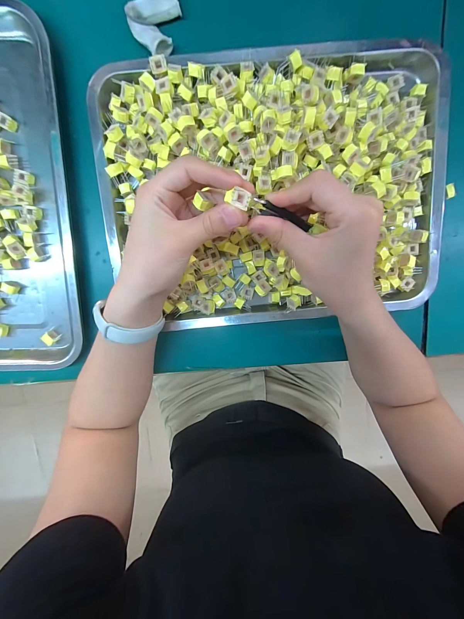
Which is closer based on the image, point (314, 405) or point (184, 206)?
point (184, 206)

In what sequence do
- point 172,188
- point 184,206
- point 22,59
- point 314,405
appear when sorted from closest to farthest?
point 172,188
point 184,206
point 22,59
point 314,405

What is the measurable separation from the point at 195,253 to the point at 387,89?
0.923 ft

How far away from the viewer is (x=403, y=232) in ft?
1.01

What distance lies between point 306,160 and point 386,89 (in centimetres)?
11.9

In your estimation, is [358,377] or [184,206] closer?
[184,206]

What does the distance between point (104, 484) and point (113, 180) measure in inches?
12.35

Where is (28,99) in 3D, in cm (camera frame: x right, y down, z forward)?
(-22.7, -23.4, 29.1)

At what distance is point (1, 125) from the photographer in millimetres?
286

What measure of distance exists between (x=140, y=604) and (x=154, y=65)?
45.1cm

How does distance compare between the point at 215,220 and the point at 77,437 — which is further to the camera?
the point at 77,437

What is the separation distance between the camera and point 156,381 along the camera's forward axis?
549 mm

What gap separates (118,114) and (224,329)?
26.5 centimetres

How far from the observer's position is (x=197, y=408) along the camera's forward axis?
480mm

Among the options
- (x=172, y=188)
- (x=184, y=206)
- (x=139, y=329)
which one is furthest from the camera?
(x=139, y=329)

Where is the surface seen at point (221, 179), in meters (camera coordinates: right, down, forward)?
(-0.007, -0.095, 0.189)

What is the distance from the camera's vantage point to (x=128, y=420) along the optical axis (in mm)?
326

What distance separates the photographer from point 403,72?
288 mm

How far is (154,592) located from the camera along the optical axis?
0.18 metres

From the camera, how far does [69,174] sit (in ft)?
0.98

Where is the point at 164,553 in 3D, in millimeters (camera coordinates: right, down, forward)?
(-52, 188, 200)

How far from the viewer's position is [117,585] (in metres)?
0.18

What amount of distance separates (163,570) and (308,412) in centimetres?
32.9
